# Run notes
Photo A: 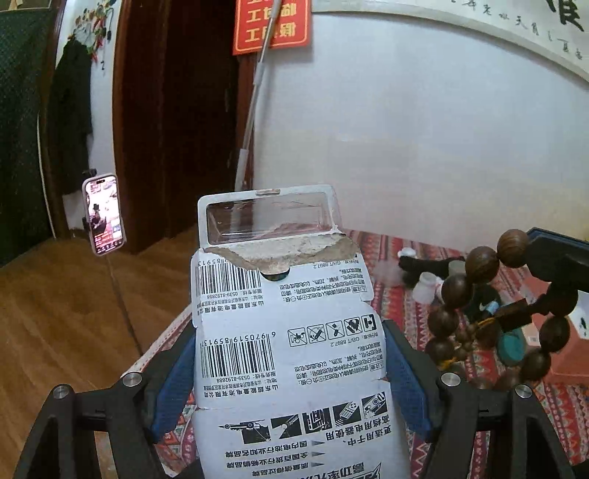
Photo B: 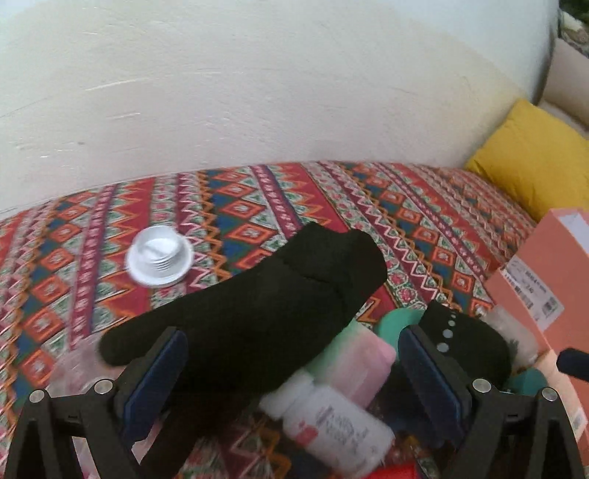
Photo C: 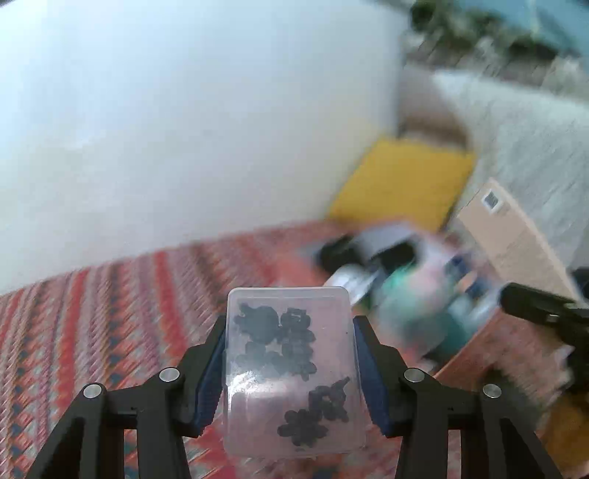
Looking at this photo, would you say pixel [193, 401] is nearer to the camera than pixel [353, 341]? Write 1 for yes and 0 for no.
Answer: 1
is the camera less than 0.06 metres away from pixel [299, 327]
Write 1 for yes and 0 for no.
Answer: 0
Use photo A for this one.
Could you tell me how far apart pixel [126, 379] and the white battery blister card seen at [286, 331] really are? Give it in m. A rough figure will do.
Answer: 0.08
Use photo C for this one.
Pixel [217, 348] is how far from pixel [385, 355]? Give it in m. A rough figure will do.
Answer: 0.07
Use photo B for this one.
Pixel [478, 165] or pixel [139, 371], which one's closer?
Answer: pixel [139, 371]
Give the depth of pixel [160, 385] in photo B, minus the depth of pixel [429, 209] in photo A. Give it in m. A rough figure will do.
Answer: -0.61
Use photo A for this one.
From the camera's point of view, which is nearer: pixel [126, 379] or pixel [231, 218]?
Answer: pixel [126, 379]
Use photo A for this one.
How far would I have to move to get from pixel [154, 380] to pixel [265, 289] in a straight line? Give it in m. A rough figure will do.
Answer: 0.07
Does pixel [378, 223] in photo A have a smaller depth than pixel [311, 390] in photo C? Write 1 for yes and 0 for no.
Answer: 0
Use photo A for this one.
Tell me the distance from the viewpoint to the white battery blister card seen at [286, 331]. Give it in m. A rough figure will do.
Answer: 0.10
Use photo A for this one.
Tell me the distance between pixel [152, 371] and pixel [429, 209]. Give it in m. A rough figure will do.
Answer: 0.82
